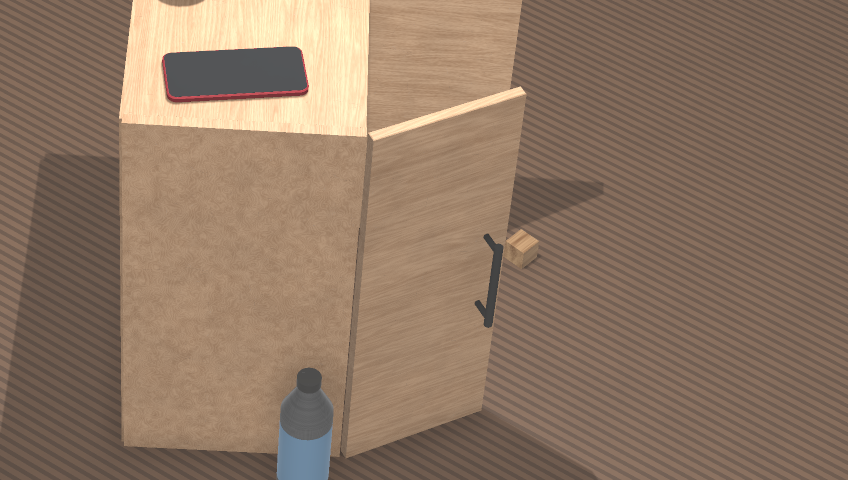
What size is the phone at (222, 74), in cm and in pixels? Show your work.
Actual size: about 15.9 cm
Endpoints: (164, 78), (305, 70)
Size in the image = sqrt((305 - 164)^2 + (78 - 70)^2) = 141 px
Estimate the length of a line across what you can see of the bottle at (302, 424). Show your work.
Actual size: about 6.3 cm
Endpoints: (280, 423), (332, 426)
Size in the image = sqrt((332 - 280)^2 + (426 - 423)^2) = 52 px
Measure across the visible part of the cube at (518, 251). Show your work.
Actual size: about 4.3 cm
Endpoints: (512, 261), (530, 235)
Size in the image = sqrt((530 - 512)^2 + (261 - 235)^2) = 32 px
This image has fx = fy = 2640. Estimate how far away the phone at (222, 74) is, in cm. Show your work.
Depth = focal length * actual size / size in the image = 2640 * 15.9 / 141 = 297.7 cm
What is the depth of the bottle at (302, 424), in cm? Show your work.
Depth = focal length * actual size / size in the image = 2640 * 6.3 / 52 = 319.8 cm
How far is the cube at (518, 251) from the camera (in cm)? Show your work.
Depth = focal length * actual size / size in the image = 2640 * 4.3 / 32 = 354.8 cm
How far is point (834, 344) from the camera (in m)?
3.544
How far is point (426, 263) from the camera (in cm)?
314.0
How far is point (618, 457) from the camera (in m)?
3.379
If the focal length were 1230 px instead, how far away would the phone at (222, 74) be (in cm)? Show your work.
Depth = focal length * actual size / size in the image = 1230 * 15.9 / 141 = 138.7 cm
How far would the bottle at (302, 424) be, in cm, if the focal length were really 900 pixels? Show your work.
Depth = focal length * actual size / size in the image = 900 * 6.3 / 52 = 109.0 cm
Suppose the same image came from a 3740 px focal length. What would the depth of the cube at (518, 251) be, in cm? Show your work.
Depth = focal length * actual size / size in the image = 3740 * 4.3 / 32 = 502.6 cm
